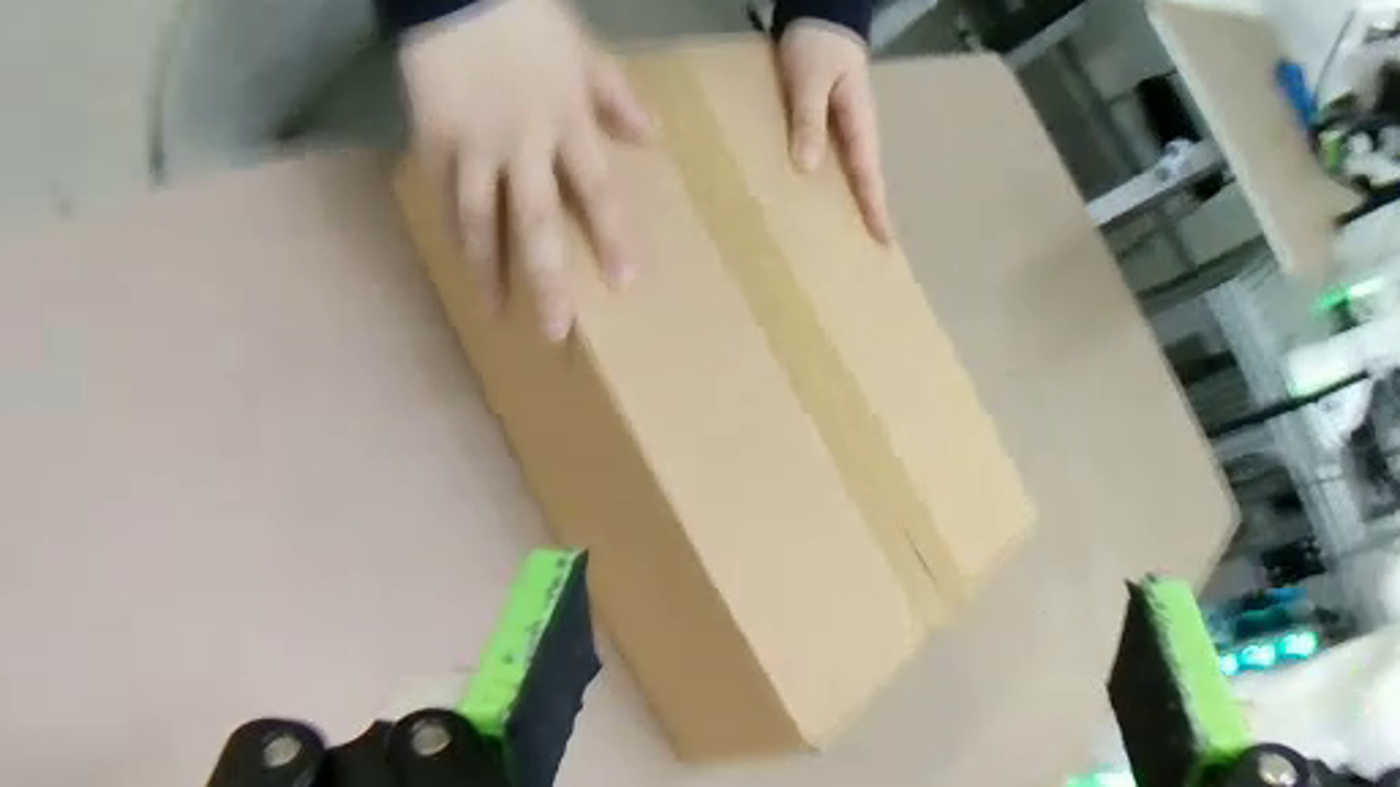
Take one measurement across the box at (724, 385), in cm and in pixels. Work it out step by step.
Physical size ≈ 28.9 cm
Edges: (613, 171), (881, 688)
Size in the image = √((881 − 613)² + (688 − 171)²) = 582 px
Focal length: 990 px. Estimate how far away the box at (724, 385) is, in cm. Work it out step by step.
Depth = focal length × physical size / size in the image = 990 × 28.9 / 582 = 49.2 cm
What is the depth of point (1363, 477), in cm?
181.5
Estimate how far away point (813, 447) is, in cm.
50.2
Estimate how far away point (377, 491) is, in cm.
45.4
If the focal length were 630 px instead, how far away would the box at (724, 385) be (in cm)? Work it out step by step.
Depth = focal length × physical size / size in the image = 630 × 28.9 / 582 = 31.3 cm
